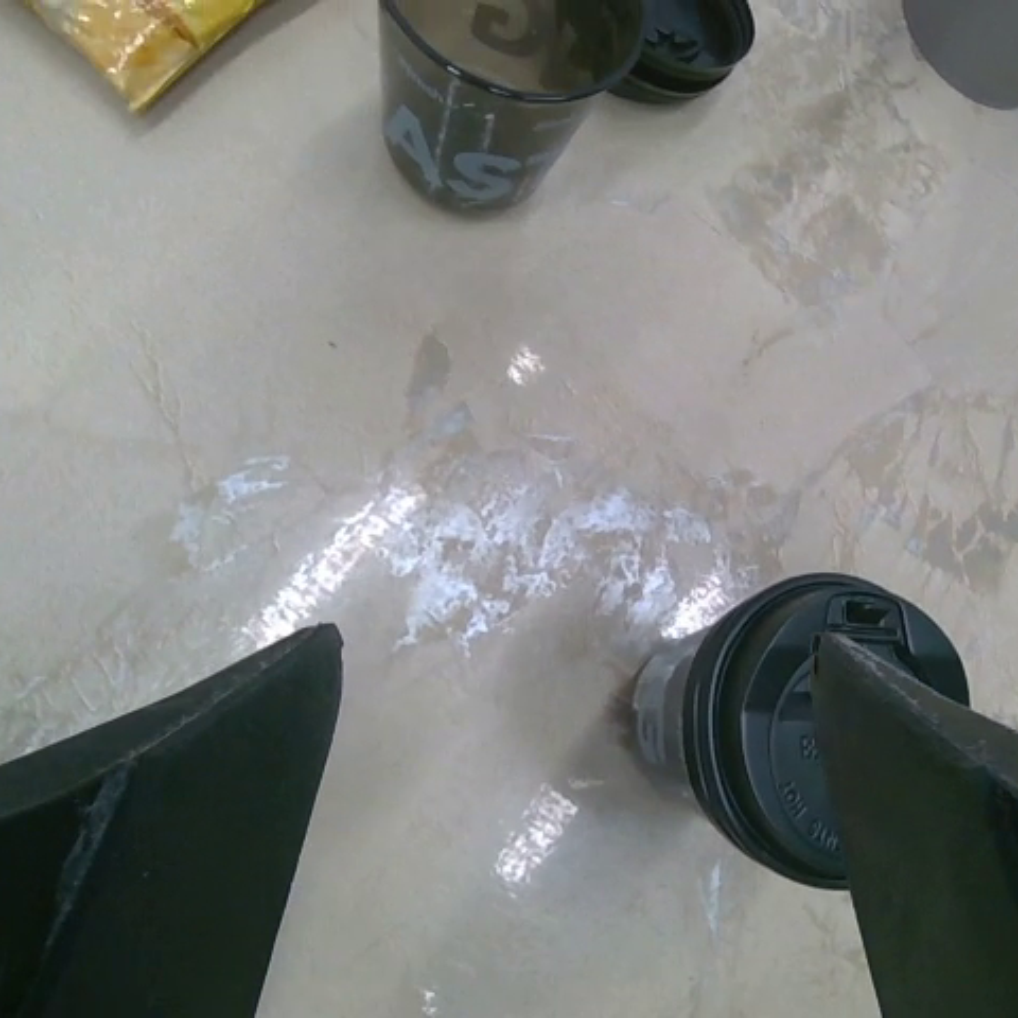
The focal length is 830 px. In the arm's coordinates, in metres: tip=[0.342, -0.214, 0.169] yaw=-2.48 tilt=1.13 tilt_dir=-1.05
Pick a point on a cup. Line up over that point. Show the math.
Cup: at (503, 104)
Spot straight below the gripper: (458, 694)
Offset right in the picture ≈ -0.007 m (measured in the arm's xy plane; from this camera angle, the point appears right of the landing spot)
Offset up in the picture ≈ 0.173 m
Picture right, in the arm's axes = (cos(yaw), sin(yaw)) = (cos(-2.48), sin(-2.48)) = (-0.789, -0.614)
Picture up, in the arm's axes = (-sin(yaw), cos(yaw)) = (0.614, -0.789)
Move = offset right × picture right + offset up × picture up = -0.007 × (-0.789, -0.614) + 0.173 × (0.614, -0.789) = (0.112, -0.132) m
New position = tip + move = (0.342, -0.214) + (0.112, -0.132) = (0.454, -0.346) m
Length of the move = √(0.112² + (-0.132)²) = 0.173 m
Lined up already (within 0.02 m)? 0.173 ≥ 0.02, so no
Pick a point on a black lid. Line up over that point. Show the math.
Black lid: at (753, 751)
Spot straight below the gripper: (458, 694)
Offset right in the picture ≈ 0.064 m
Offset up in the picture ≈ -0.018 m
Picture right, in the arm's axes = (cos(yaw), sin(yaw)) = (cos(-2.48), sin(-2.48)) = (-0.789, -0.614)
Picture up, in the arm's axes = (-sin(yaw), cos(yaw)) = (0.614, -0.789)
Move = offset right × picture right + offset up × picture up = 0.064 × (-0.789, -0.614) + (-0.018) × (0.614, -0.789) = (-0.062, -0.025) m
New position = tip + move = (0.342, -0.214) + (-0.062, -0.025) = (0.280, -0.239) m
Length of the move = √((-0.062)² + (-0.025)²) = 0.067 m
Lined up already (within 0.02 m)? 0.067 ≥ 0.02, so no
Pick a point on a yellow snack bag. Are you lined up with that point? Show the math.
Yellow snack bag: at (145, 43)
Spot straight below the gripper: (458, 694)
Offset right in the picture ≈ -0.125 m
Offset up in the picture ≈ 0.217 m
Picture right, in the arm's axes = (cos(yaw), sin(yaw)) = (cos(-2.48), sin(-2.48)) = (-0.789, -0.614)
Picture up, in the arm's axes = (-sin(yaw), cos(yaw)) = (0.614, -0.789)
Move = offset right × picture right + offset up × picture up = -0.125 × (-0.789, -0.614) + 0.217 × (0.614, -0.789) = (0.232, -0.094) m
New position = tip + move = (0.342, -0.214) + (0.232, -0.094) = (0.574, -0.308) m
Length of the move = √(0.232² + (-0.094)²) = 0.250 m
Lined up (within 0.02 m)? 0.250 ≥ 0.02, so no
